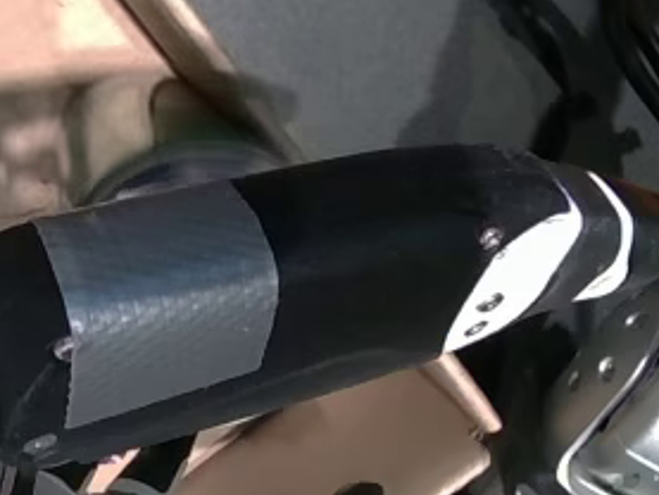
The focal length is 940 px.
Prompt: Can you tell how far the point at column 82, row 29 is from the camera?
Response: That's 276mm.

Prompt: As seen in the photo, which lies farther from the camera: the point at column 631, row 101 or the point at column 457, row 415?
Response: I'd go with the point at column 631, row 101.

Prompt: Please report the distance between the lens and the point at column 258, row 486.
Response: The depth is 286mm.

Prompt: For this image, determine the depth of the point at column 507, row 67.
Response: Estimated at 318mm.

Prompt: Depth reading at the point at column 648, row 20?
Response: I'd estimate 314mm.

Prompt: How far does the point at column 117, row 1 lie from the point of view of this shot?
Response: About 275mm from the camera.

